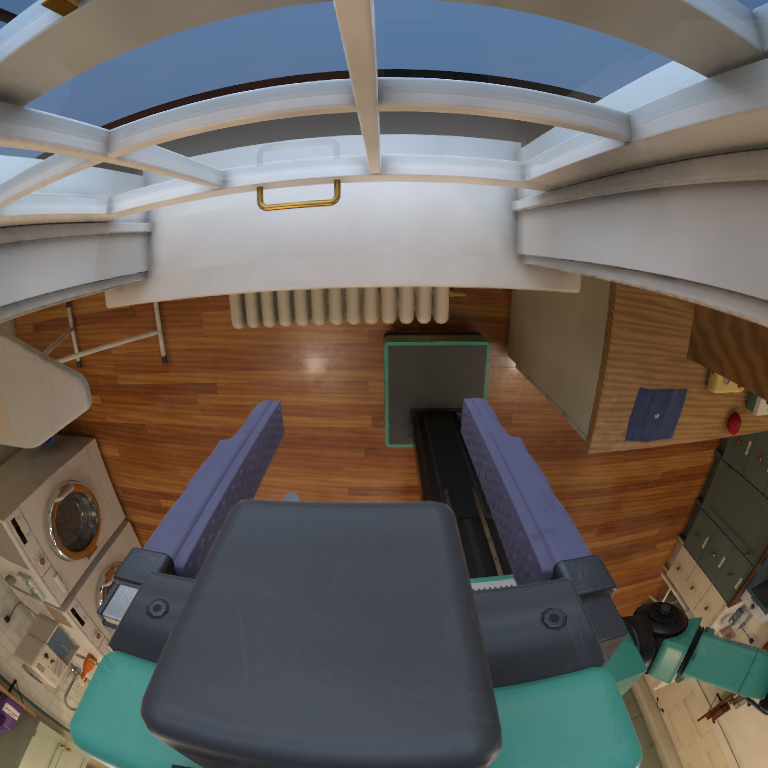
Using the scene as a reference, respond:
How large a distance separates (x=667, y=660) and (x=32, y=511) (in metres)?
2.290

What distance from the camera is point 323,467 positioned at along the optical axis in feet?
5.989

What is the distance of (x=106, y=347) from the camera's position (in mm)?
1339

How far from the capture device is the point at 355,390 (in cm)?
167.9

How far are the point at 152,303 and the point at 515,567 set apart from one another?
1.875 m

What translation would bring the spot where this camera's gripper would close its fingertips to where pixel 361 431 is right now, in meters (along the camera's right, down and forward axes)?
(-0.099, 0.207, 1.584)

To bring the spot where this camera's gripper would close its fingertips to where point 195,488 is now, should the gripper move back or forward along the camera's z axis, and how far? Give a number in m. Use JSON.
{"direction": "back", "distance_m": 0.067}

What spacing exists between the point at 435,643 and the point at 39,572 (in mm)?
2238

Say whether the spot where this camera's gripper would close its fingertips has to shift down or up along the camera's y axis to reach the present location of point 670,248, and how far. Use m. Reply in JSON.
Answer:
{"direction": "up", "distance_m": 0.143}

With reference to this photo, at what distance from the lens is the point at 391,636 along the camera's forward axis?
29mm

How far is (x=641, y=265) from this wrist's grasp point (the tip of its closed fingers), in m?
0.347

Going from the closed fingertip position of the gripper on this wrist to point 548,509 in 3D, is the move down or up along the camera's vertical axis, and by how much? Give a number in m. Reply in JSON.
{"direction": "down", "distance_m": 0.019}

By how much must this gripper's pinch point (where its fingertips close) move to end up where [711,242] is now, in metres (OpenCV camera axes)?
(0.277, -0.132, 0.046)

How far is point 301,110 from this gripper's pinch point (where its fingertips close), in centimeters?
22.8

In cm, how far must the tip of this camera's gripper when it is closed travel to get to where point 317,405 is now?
156.9

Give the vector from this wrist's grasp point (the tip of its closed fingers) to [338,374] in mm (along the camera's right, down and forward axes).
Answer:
(-194, -56, 1485)

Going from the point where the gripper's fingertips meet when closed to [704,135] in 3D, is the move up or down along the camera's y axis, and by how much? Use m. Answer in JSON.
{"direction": "up", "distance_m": 0.190}

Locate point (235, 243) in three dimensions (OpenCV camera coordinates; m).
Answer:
(-0.307, -0.290, 0.703)

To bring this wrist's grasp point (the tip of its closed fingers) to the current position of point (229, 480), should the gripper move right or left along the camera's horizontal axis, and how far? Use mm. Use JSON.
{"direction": "left", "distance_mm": 42}

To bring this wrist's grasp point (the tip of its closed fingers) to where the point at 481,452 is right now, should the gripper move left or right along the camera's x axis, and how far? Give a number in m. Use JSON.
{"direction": "right", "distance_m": 0.040}
